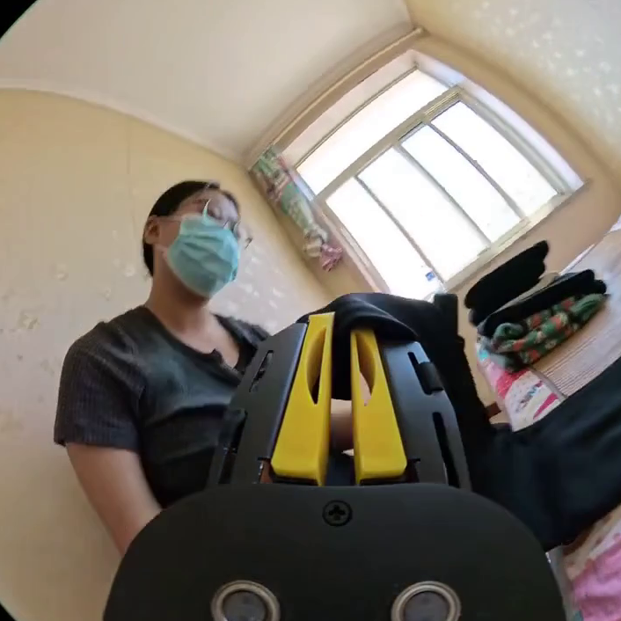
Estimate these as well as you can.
The depth of point column 464, row 241 is 153 cm.
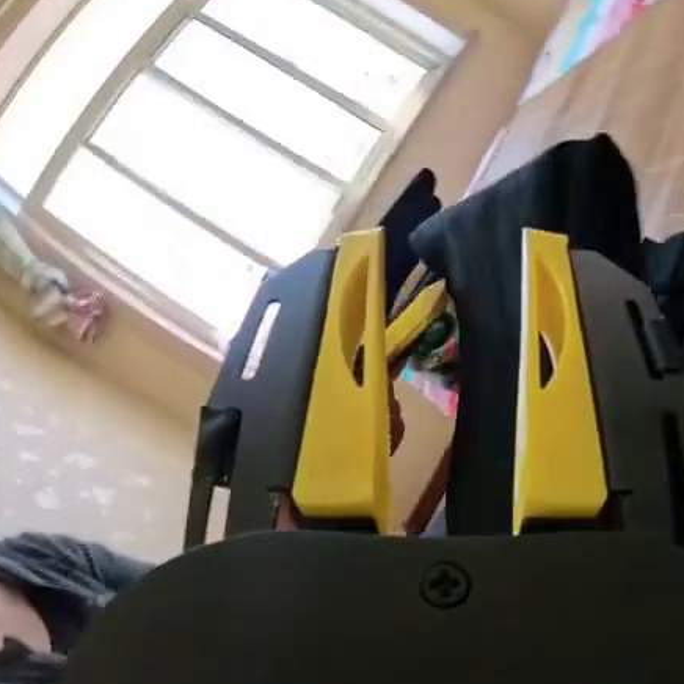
The depth of point column 402, row 160 is 169 cm.
